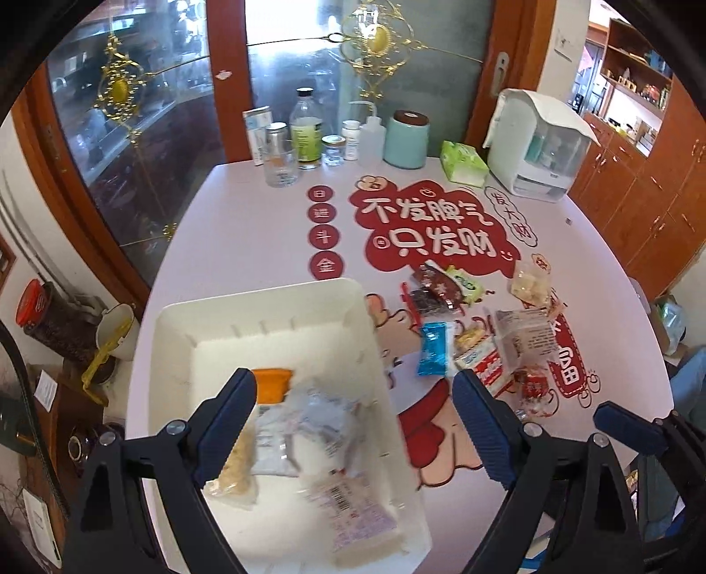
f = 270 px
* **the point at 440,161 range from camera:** 644 millimeters.
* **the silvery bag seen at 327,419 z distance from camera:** 228 millimeters.
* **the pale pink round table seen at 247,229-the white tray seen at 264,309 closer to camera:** The white tray.
